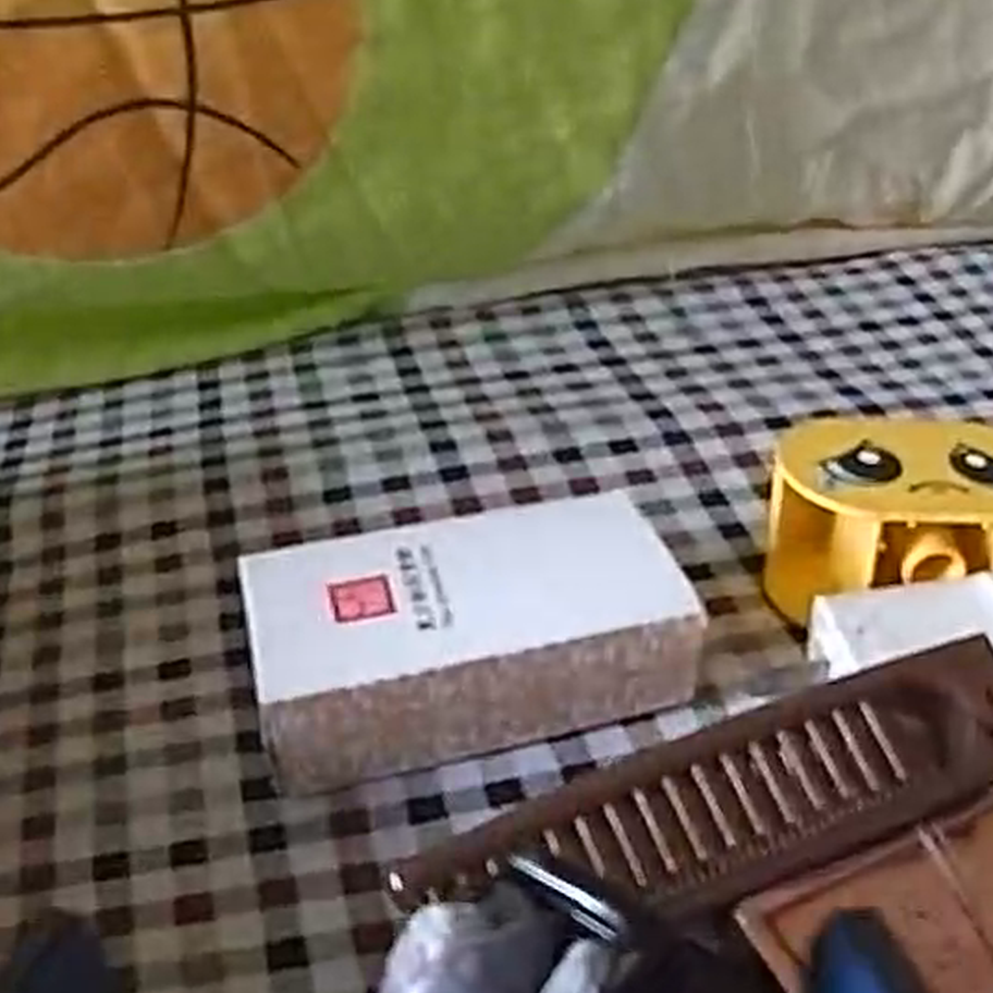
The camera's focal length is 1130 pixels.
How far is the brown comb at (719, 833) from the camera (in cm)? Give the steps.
Physical size ≈ 2.5 cm
Opposite edges: (682, 740), (744, 897)
Size in pixels = √((744 − 682)² + (897 − 740)²) = 169 px
Distance from the camera = focal length × physical size / size in pixels = 1130 × 2.5 / 169 = 16.7 cm
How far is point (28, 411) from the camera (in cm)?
31.4
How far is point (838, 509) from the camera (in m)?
0.204
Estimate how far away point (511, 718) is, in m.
0.197
